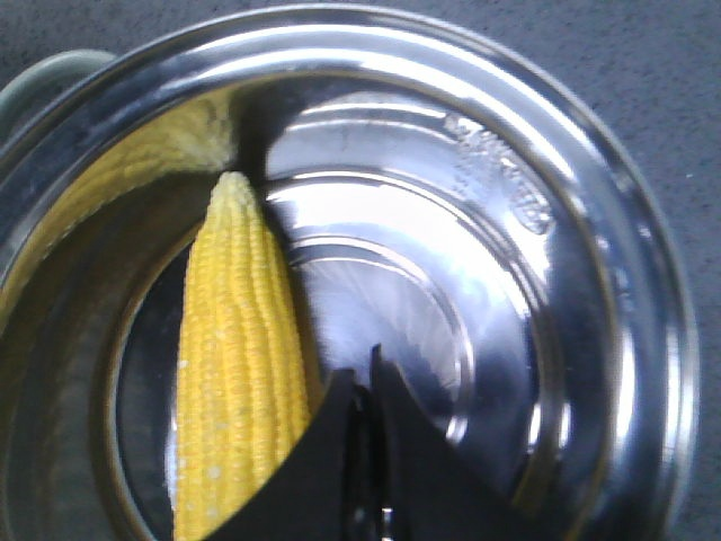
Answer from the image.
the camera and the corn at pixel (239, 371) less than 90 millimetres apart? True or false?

false

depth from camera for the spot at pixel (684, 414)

14.2 centimetres, roughly.

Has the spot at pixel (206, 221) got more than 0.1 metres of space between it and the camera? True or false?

true

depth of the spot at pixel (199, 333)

It's about 20.8 centimetres away.

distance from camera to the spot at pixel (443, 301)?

Depth: 24.9 centimetres.

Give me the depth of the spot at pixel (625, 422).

15.3 centimetres, roughly.

